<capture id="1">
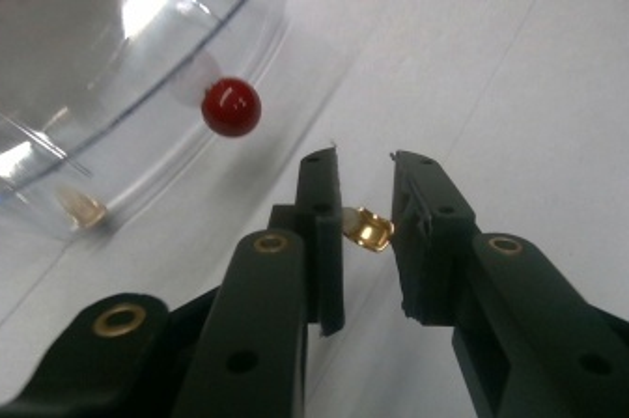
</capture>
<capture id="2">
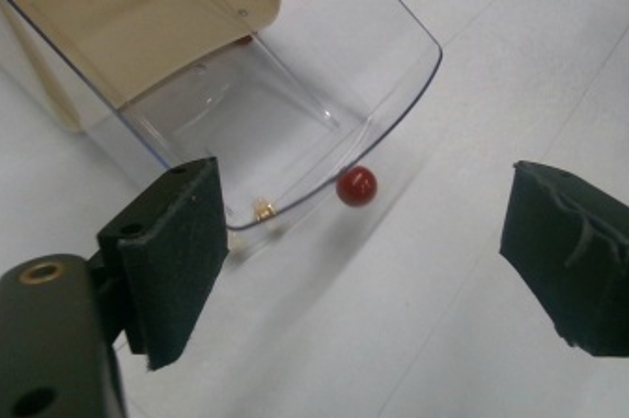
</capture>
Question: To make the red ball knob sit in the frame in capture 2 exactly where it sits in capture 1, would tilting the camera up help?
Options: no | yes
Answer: no

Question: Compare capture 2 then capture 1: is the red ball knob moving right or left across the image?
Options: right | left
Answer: left

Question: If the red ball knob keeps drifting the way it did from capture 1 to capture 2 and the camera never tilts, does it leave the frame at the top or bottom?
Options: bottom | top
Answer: bottom

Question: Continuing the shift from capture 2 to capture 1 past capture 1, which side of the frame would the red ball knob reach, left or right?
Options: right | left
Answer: left

